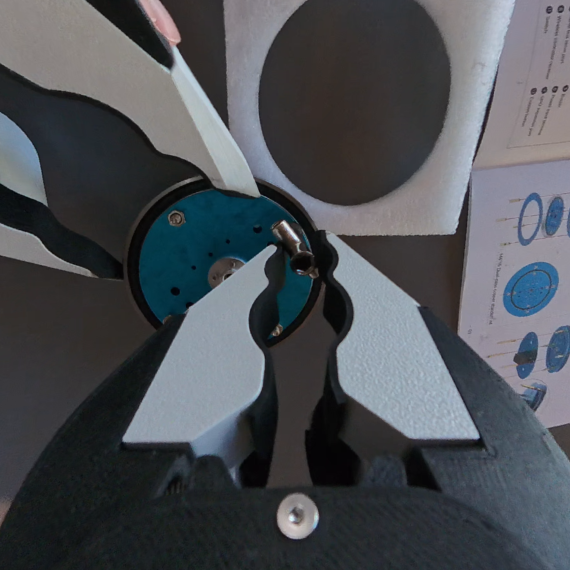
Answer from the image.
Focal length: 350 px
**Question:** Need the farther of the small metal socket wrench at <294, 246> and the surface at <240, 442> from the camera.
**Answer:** small metal socket wrench at <294, 246>

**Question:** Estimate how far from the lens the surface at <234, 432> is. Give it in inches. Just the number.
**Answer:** 3

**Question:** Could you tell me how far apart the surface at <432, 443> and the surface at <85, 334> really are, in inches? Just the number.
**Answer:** 8

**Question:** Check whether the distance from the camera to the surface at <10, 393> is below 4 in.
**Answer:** Nope.

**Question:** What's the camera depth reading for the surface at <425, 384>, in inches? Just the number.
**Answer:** 3

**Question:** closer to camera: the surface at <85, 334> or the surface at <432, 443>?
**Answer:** surface at <432, 443>

